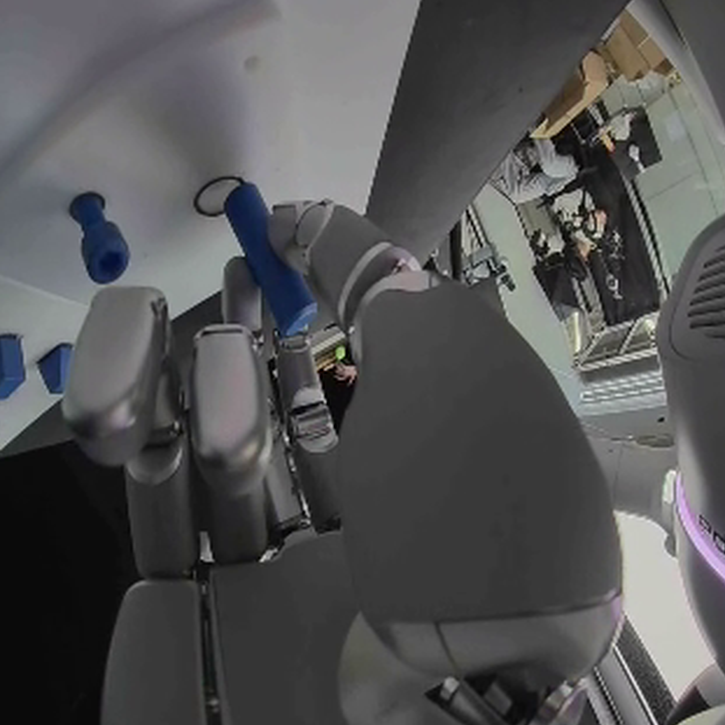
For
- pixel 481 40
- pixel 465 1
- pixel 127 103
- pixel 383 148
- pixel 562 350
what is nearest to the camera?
pixel 127 103

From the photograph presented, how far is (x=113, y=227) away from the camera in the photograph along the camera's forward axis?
0.231 feet

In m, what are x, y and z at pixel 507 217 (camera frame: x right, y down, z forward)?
(1.412, -1.125, 2.731)

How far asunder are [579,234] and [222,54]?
3.048 metres

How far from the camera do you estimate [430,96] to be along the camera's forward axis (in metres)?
0.134

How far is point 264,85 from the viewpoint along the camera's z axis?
0.265 feet

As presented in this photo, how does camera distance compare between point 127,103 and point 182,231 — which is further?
point 182,231

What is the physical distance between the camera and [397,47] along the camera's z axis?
0.304ft

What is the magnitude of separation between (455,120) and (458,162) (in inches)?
2.45

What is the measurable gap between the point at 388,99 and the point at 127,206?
0.112m

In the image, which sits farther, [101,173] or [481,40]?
[481,40]

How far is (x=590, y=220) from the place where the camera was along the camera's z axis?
211.8 centimetres

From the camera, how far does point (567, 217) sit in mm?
2275

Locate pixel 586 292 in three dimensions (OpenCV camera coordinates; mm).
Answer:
(2198, -532, 2576)

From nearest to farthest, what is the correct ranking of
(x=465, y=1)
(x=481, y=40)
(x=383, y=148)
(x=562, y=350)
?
(x=465, y=1) → (x=481, y=40) → (x=383, y=148) → (x=562, y=350)

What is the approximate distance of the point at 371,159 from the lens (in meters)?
0.160

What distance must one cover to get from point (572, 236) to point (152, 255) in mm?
3076

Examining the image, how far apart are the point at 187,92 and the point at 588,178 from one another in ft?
9.246

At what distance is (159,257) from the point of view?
0.126 m

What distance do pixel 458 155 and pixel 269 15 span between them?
0.188 m

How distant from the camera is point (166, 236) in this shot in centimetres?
11.7

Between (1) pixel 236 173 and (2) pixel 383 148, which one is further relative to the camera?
(2) pixel 383 148

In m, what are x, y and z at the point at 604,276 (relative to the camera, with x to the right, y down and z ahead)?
(2.218, -0.612, 2.306)
